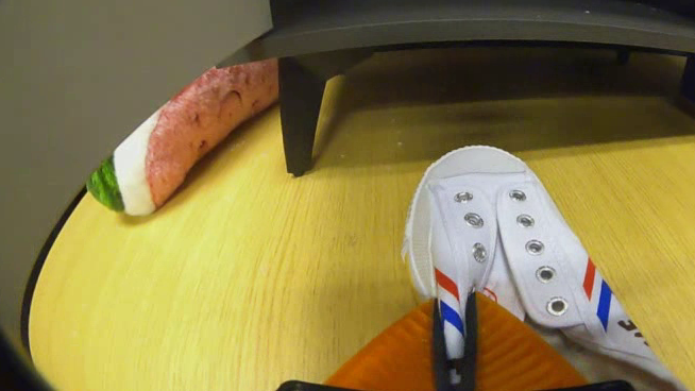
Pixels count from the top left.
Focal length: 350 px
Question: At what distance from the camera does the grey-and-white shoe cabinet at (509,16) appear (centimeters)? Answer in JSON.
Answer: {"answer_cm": 16.1}

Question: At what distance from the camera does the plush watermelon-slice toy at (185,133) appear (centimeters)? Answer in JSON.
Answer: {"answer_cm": 28.3}

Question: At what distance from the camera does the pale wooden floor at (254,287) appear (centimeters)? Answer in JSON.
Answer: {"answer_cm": 20.6}

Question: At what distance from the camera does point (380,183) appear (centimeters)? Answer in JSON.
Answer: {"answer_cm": 25.5}

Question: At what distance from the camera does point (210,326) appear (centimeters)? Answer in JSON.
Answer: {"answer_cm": 18.8}

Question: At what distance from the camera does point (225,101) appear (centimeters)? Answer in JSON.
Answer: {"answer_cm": 31.3}

